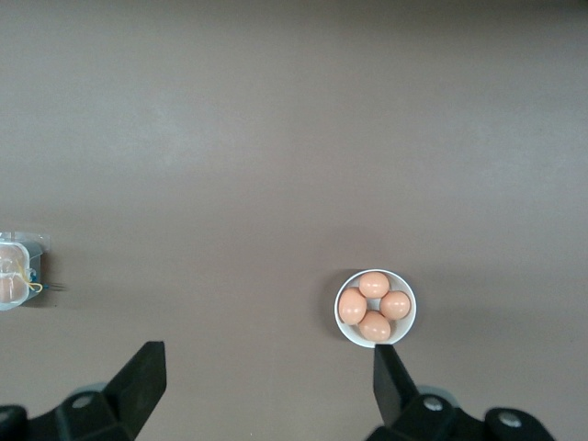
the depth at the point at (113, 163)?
21.8 inches
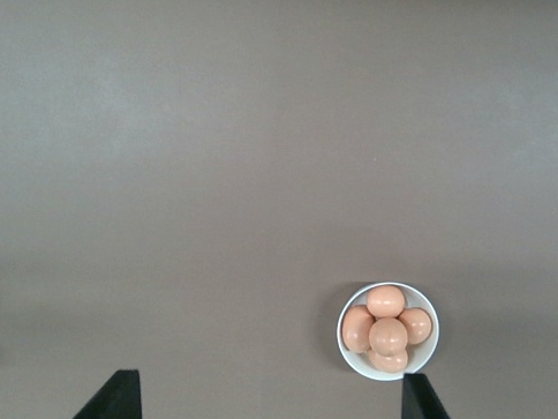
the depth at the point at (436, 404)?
4.8 inches
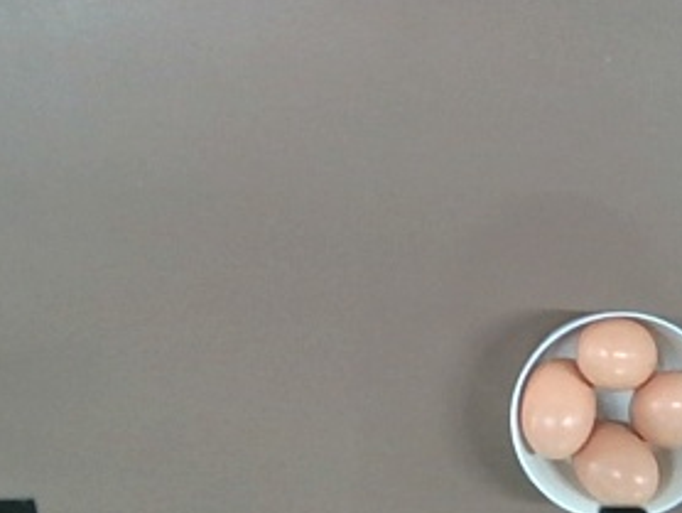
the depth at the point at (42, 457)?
23.7 inches
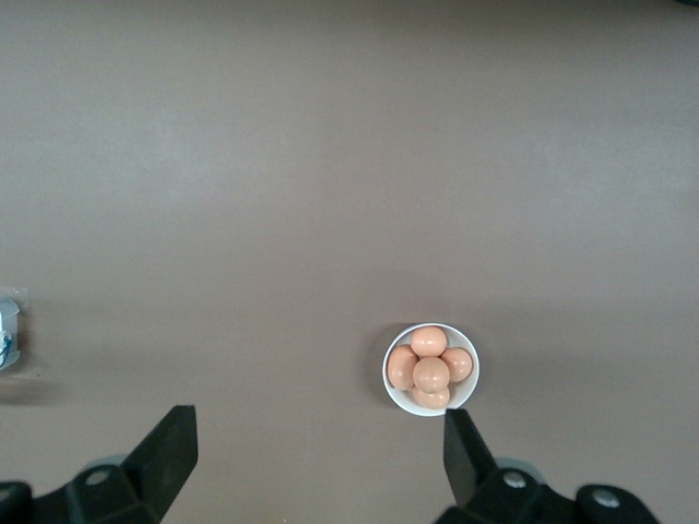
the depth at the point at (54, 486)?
22.6 inches
